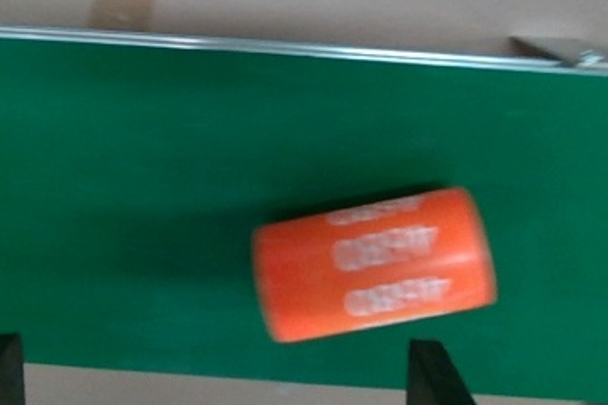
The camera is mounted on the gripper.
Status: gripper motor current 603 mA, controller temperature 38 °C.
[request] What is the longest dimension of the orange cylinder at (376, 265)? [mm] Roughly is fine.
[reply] 86 millimetres
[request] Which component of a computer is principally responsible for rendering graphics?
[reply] The graphics processing unit (GPU)
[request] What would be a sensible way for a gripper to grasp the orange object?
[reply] Gently, across its middle
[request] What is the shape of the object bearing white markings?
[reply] Cylindrical
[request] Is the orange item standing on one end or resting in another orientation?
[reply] The orange item is lying on its side.
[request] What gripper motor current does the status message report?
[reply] 603 mA
